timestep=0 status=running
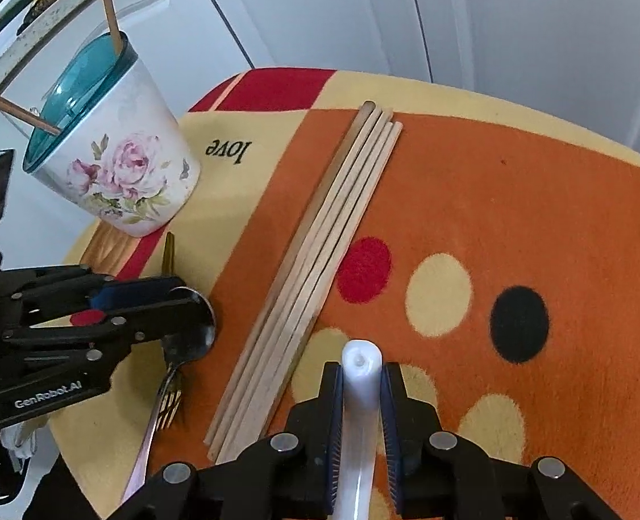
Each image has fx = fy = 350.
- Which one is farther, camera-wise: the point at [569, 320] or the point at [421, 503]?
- the point at [569, 320]
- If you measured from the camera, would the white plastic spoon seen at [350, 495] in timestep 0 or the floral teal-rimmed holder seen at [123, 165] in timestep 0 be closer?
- the white plastic spoon
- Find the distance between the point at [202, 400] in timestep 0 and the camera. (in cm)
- about 17.1 centimetres
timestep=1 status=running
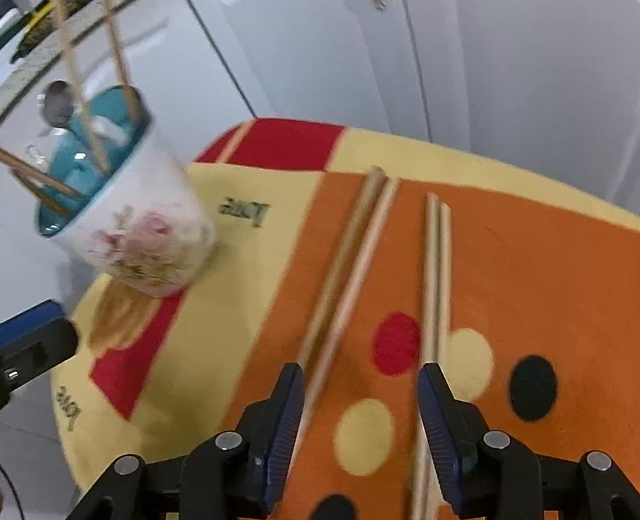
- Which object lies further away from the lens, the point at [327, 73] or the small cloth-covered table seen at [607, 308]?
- the point at [327, 73]
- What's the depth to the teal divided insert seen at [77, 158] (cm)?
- about 23.9 centimetres
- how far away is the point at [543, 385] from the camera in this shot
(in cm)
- about 14.3 centimetres
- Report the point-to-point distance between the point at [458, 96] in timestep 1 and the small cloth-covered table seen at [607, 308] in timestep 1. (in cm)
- about 46.3 centimetres
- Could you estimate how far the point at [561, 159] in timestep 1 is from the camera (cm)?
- about 46.5 centimetres
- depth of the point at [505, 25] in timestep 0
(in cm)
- about 36.1 centimetres
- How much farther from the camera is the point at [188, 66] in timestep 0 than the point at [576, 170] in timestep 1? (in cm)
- 17.7 centimetres
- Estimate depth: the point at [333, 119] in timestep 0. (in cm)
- about 24.5 centimetres
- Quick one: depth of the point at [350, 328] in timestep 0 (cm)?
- about 16.1 centimetres
